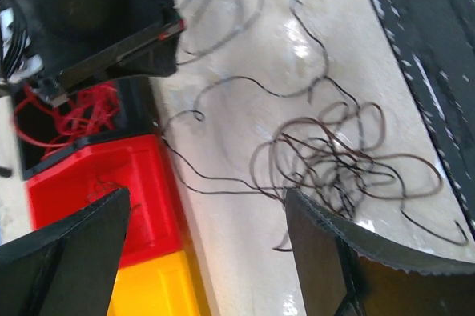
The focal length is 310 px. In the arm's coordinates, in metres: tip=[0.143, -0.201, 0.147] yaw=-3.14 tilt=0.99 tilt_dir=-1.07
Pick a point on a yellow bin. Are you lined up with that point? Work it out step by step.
Yellow bin: at (153, 302)
Spot straight below the gripper: (309, 172)
Error right in the image ≈ -0.179 m
Error up in the image ≈ -0.163 m
Image right, in the arm's axes = (cos(yaw), sin(yaw)) = (cos(-3.14), sin(-3.14)) = (-1.000, -0.002)
Image up, in the arm's axes = (-sin(yaw), cos(yaw)) = (0.002, -1.000)
Move = error right × image right + error up × image up = -0.179 × (-1.000, -0.002) + (-0.163) × (0.002, -1.000) = (0.179, 0.163) m
Goal = tip + move = (0.143, -0.201) + (0.179, 0.163) = (0.322, -0.038) m
Distance to move = √(0.179² + 0.163²) = 0.242 m
Lined up (within 0.02 m)? 0.242 ≥ 0.02, so no
